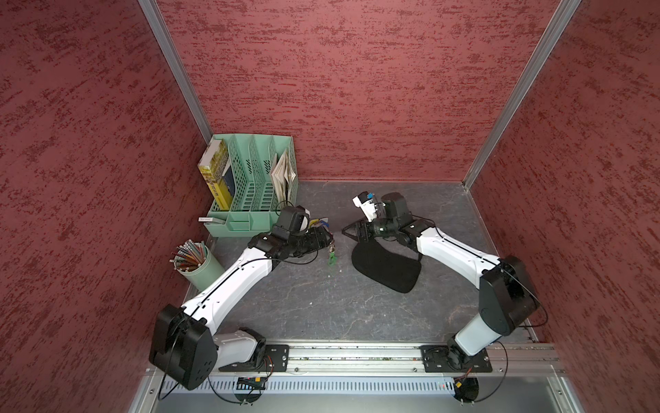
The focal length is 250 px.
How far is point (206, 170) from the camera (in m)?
0.911
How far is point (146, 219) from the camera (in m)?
0.727
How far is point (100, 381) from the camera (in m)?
0.593
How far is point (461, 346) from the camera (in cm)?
64.2
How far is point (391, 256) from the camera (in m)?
0.963
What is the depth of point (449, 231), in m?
1.057
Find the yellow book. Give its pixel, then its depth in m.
(212, 163), 0.929 m
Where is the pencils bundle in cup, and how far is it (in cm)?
(188, 255), 82.5 cm
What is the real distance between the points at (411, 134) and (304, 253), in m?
0.690
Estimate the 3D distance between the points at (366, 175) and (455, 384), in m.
0.875
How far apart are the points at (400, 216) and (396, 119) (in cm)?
50.3
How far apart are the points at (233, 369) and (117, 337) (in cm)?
31.1
